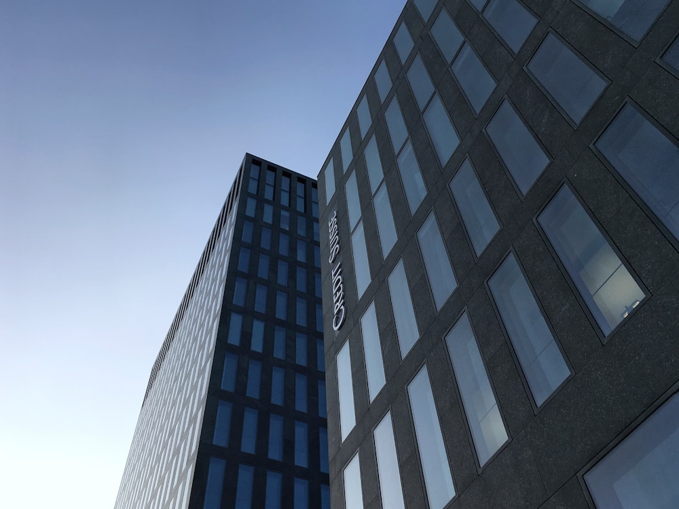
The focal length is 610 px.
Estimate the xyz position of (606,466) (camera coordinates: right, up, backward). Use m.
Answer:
(4.73, -3.76, -10.73)

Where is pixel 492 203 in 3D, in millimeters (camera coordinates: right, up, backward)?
(4323, 1447, -17109)

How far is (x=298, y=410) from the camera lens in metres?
54.7

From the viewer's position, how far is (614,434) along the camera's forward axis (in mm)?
10711

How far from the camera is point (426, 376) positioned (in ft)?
58.0

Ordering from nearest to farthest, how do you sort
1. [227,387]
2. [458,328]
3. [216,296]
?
[458,328]
[227,387]
[216,296]

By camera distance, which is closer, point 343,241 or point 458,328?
point 458,328

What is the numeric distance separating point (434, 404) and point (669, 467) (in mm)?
7546

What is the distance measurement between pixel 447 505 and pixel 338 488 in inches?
294

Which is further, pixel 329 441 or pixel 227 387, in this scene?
pixel 227 387

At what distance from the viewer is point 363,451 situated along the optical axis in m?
20.2

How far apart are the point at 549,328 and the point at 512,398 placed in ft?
5.91

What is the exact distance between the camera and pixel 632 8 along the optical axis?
13.9 metres

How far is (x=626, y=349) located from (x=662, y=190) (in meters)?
3.20

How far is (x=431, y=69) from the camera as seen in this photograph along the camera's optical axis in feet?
81.2

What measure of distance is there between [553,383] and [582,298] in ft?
6.16

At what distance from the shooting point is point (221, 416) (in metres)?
51.0

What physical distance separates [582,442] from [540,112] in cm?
888

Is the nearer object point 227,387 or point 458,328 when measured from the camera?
point 458,328

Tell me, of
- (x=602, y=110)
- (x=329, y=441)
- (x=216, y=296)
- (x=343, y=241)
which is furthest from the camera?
(x=216, y=296)

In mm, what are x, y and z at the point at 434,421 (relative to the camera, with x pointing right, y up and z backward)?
(2579, -4557, -16500)

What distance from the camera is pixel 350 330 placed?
80.8 ft

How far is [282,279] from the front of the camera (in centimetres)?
6738
